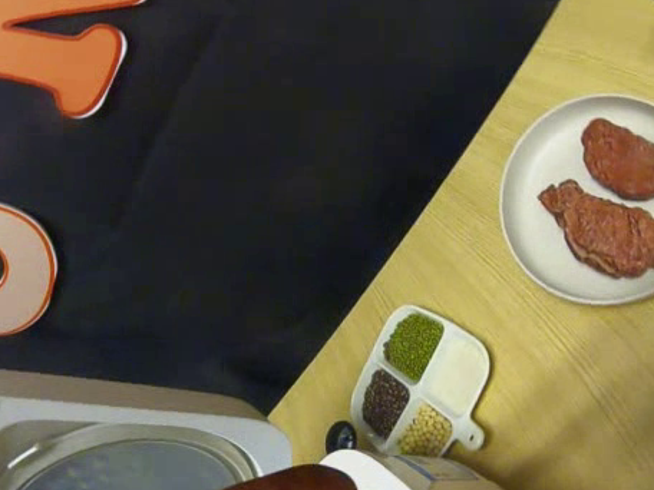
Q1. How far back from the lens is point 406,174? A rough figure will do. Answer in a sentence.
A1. From where the picture was taken, point 406,174 is about 61 centimeters away.

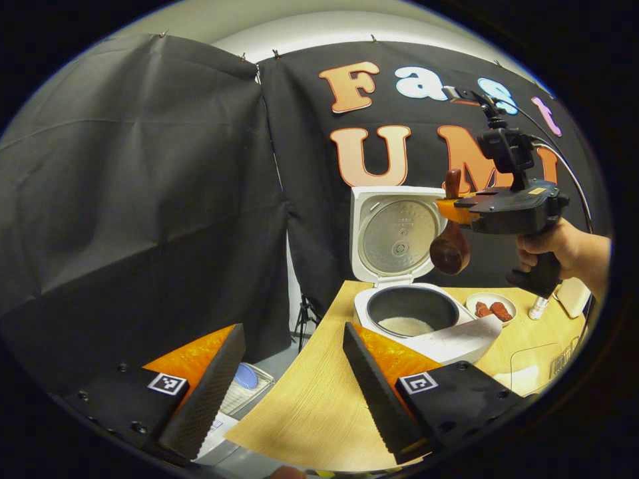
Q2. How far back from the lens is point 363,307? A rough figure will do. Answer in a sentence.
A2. From where the picture was taken, point 363,307 is about 43 centimeters away.

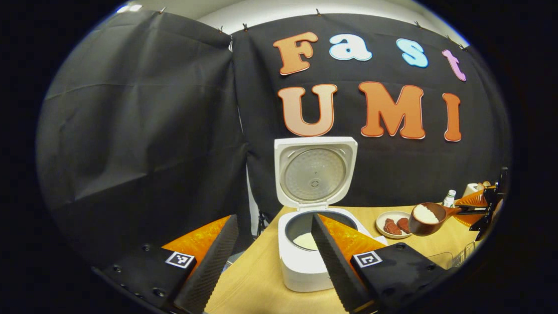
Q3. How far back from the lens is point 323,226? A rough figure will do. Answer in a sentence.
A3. From where the picture was taken, point 323,226 is about 12 centimeters away.

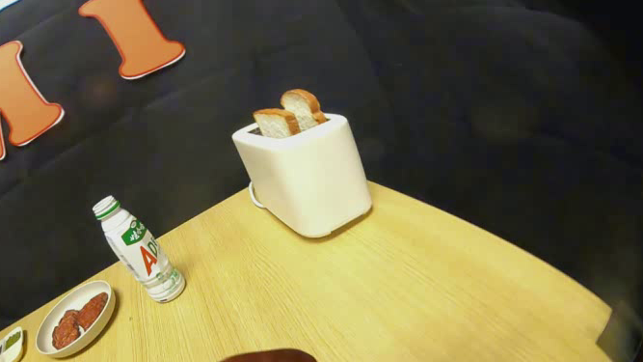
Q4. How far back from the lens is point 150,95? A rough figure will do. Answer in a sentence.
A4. From where the picture was taken, point 150,95 is about 58 centimeters away.

